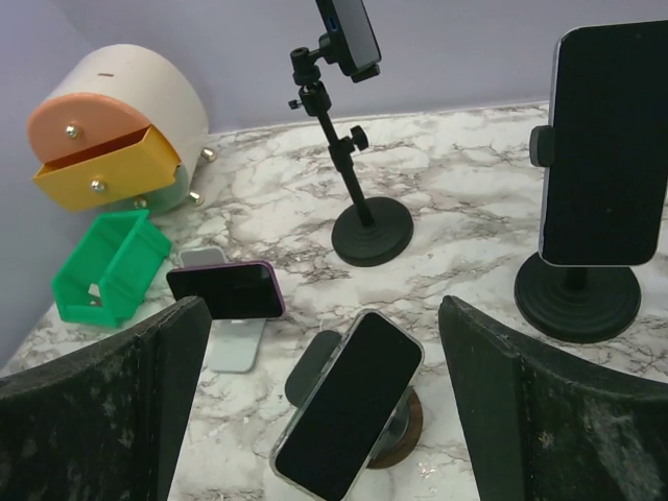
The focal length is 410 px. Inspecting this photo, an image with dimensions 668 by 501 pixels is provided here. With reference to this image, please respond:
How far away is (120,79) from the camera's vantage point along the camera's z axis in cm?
60.8

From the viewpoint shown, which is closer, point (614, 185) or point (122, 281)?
point (614, 185)

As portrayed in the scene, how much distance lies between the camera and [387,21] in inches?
23.41

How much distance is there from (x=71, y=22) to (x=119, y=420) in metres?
0.96

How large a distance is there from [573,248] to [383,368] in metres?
0.17

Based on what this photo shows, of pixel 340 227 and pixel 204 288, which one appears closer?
pixel 204 288

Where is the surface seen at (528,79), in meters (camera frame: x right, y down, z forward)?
(0.283, -0.257, 0.600)

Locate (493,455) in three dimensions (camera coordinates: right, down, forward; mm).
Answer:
(37, 48, 97)

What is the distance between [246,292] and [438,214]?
268 mm

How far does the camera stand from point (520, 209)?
1.656 feet

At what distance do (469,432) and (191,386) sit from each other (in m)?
0.09

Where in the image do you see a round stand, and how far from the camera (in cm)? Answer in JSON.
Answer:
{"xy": [407, 423], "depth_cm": 38.8}

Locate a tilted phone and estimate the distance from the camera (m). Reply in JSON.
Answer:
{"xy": [350, 402], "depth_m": 0.332}

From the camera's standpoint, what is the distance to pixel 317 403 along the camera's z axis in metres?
0.32

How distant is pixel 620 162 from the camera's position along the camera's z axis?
0.818 ft

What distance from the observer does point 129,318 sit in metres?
0.62

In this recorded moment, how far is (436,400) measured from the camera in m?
0.40

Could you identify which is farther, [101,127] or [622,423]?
[101,127]

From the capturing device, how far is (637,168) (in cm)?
24.9
